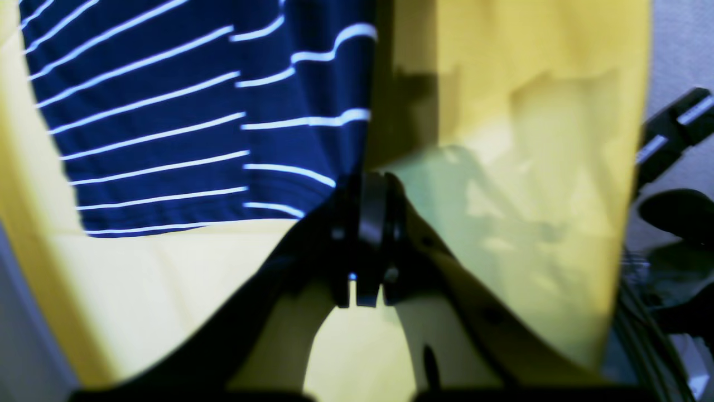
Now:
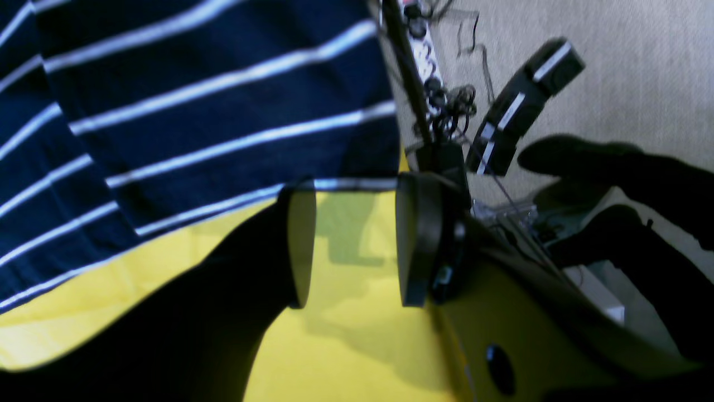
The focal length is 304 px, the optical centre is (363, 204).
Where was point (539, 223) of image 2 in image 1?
[646, 284]
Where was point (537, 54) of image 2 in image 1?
[682, 99]
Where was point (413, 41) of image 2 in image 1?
hidden
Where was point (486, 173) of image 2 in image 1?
hidden
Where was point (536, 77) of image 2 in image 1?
[680, 121]
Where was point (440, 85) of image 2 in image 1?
hidden
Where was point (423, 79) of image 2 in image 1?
hidden
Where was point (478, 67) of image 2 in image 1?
hidden
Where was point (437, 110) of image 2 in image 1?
hidden
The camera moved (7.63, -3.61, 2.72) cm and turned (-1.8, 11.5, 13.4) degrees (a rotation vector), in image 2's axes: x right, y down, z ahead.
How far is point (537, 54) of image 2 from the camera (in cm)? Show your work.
In image 1: (682, 99)
Lens distortion: too large to triangulate
Estimated depth: about 81.8 cm
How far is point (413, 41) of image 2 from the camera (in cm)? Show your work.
In image 1: hidden, so can't triangulate
Estimated depth: about 75.7 cm
